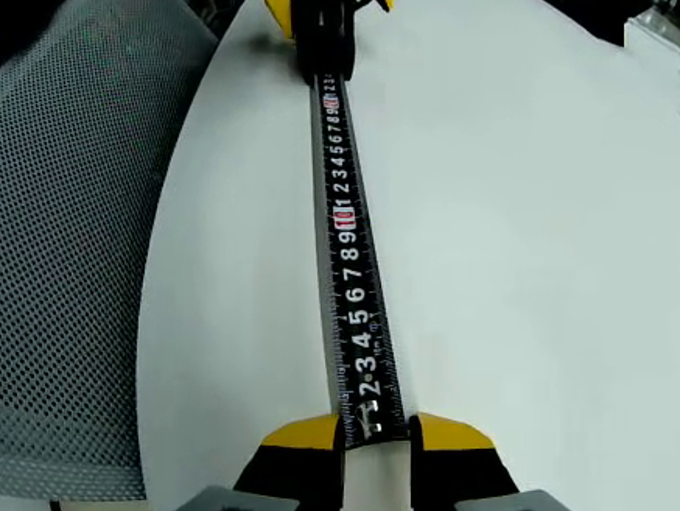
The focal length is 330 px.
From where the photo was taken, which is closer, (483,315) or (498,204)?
(483,315)

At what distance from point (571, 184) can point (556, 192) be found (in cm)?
1.8

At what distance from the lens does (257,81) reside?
24.2 centimetres

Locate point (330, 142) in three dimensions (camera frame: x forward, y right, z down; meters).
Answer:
(0.188, -0.007, -0.067)

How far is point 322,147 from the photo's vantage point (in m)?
0.186

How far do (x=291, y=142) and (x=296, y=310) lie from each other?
0.364ft

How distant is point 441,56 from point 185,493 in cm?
35.3

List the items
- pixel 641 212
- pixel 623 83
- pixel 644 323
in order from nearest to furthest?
pixel 644 323, pixel 641 212, pixel 623 83

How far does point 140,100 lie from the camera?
21.5cm

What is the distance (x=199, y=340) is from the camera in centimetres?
14.6

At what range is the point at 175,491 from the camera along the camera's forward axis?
11.1 cm

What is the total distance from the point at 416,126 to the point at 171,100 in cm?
21.7

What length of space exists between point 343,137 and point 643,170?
0.247 m

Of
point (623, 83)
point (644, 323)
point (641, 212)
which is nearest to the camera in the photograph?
point (644, 323)

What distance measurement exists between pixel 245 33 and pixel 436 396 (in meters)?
0.385

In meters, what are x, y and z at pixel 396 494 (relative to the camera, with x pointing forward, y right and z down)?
(0.108, 0.020, 0.098)

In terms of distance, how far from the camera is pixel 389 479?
11.1 centimetres

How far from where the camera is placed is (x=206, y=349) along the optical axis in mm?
144

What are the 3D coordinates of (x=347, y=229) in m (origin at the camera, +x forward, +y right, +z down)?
(0.160, 0.004, -0.012)

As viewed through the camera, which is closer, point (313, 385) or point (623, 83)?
point (313, 385)

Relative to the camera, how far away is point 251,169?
19.3 centimetres

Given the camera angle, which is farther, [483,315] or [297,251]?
[297,251]

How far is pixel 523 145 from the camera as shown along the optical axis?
190 millimetres
